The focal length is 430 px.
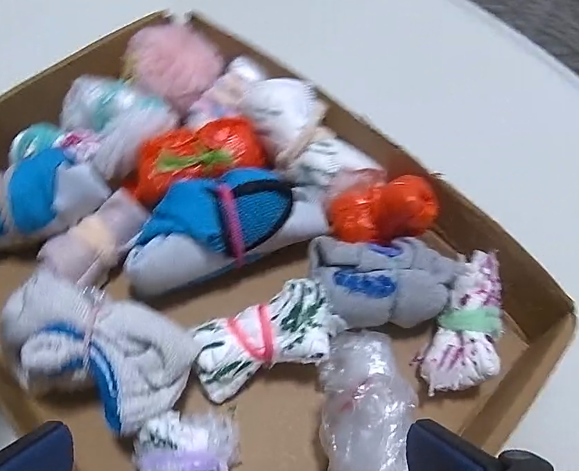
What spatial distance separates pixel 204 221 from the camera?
0.641ft

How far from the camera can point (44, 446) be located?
89mm

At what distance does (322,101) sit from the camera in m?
0.238

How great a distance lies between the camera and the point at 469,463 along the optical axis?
0.278ft

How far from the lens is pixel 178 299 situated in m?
0.208

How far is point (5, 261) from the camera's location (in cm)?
20.9

